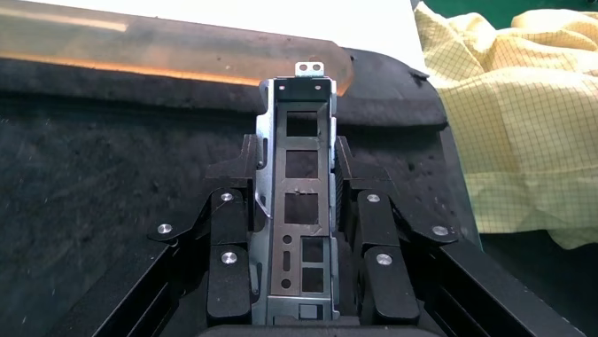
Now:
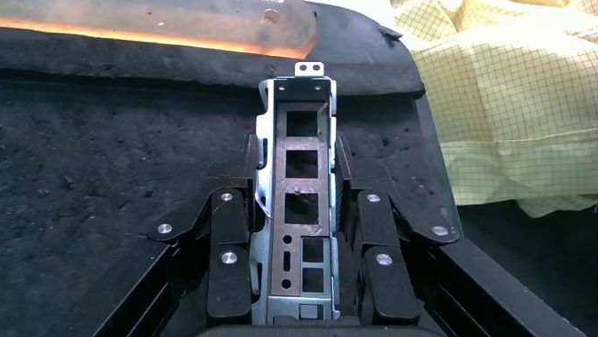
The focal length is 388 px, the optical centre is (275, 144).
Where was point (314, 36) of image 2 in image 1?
[350, 77]
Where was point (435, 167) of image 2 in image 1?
[458, 191]
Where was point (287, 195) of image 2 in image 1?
moved
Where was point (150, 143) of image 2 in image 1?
[217, 159]
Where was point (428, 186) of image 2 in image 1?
[449, 207]
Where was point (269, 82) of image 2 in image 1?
moved
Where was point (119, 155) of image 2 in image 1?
[193, 168]
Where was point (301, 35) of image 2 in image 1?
[340, 75]
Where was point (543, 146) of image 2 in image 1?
[569, 178]
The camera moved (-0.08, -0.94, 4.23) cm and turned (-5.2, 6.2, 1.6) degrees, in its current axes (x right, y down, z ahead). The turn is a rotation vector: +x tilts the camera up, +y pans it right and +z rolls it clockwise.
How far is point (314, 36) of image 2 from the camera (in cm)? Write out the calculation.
In image 1: (350, 77)
Lens distortion: small
Without the rotation = (350, 77) rotated by (5.2, -6.2, -1.6) degrees = (306, 40)
Parallax in x = 306 - 314 = -8 px, too small to triangulate
Estimated depth ≈ 22.9 cm
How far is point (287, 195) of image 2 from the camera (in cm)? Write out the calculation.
In image 1: it moved, so can't triangulate
Estimated depth ≈ 14.4 cm
